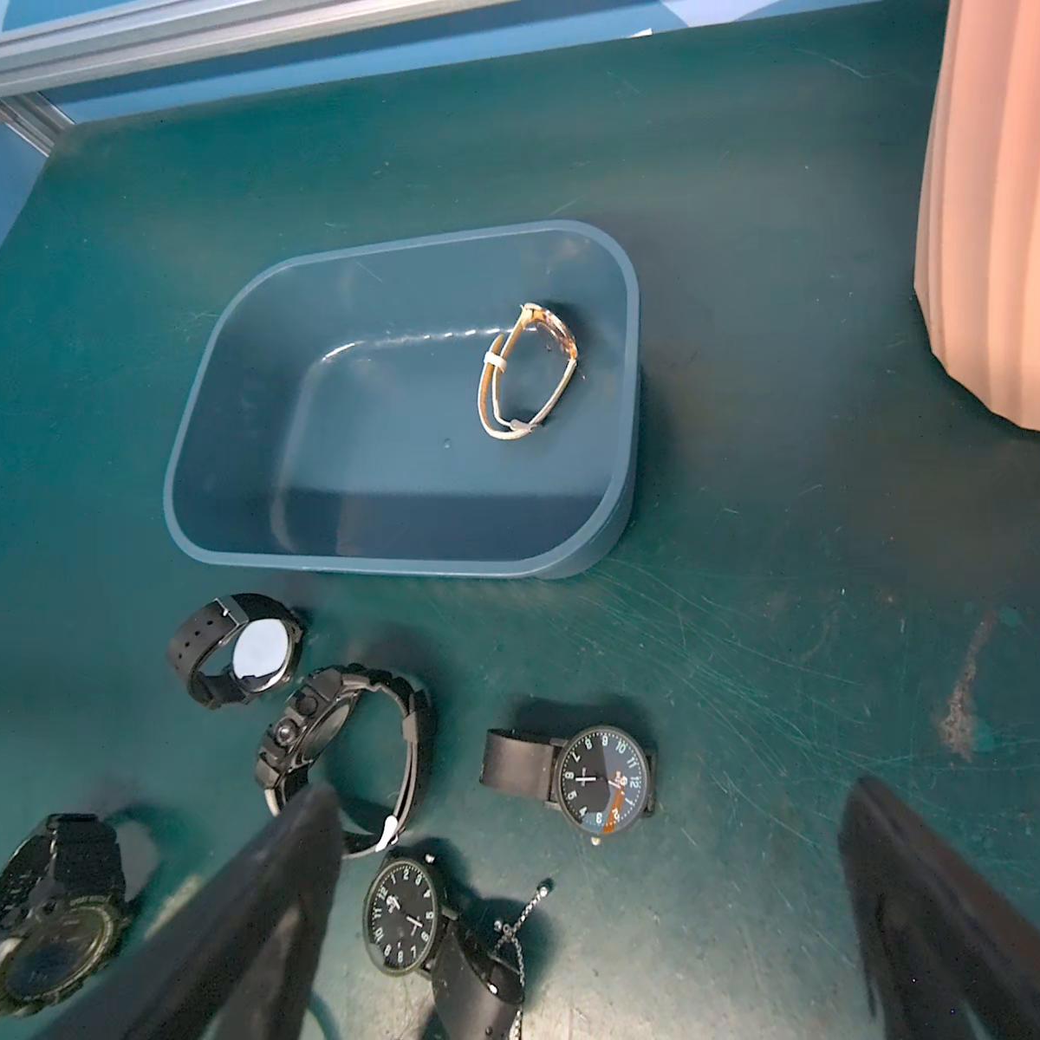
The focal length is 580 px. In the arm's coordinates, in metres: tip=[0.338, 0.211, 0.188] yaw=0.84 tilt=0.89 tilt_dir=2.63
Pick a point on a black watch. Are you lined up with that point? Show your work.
Black watch: at (590, 774)
Going straight down, the gripper lands at: (685, 790)
Offset right in the image ≈ -0.038 m
Offset up in the image ≈ 0.006 m
Image right, in the arm's axes = (cos(yaw), sin(yaw)) = (cos(0.84), sin(0.84)) = (0.667, 0.745)
Image up, in the arm's axes = (-sin(yaw), cos(yaw)) = (-0.745, 0.667)
Move = offset right × image right + offset up × image up = -0.038 × (0.667, 0.745) + 0.006 × (-0.745, 0.667) = (-0.030, -0.024) m
Goal = tip + move = (0.338, 0.211) + (-0.030, -0.024) = (0.308, 0.187) m
Length of the move = √((-0.030)² + (-0.024)²) = 0.038 m
Lined up (within 0.02 m)? 0.038 ≥ 0.02, so no
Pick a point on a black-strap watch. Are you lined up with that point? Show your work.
Black-strap watch: at (417, 937)
Going straight down, the gripper lands at: (685, 790)
Offset right in the image ≈ -0.116 m
Offset up in the image ≈ -0.055 m
Image right, in the arm's axes = (cos(yaw), sin(yaw)) = (cos(0.84), sin(0.84)) = (0.667, 0.745)
Image up, in the arm's axes = (-sin(yaw), cos(yaw)) = (-0.745, 0.667)
Move = offset right × image right + offset up × image up = -0.116 × (0.667, 0.745) + (-0.055) × (-0.745, 0.667) = (-0.036, -0.123) m
Goal = tip + move = (0.338, 0.211) + (-0.036, -0.123) = (0.302, 0.088) m
Length of the move = √((-0.036)² + (-0.123)²) = 0.128 m
Lined up (within 0.02 m)? 0.128 ≥ 0.02, so no
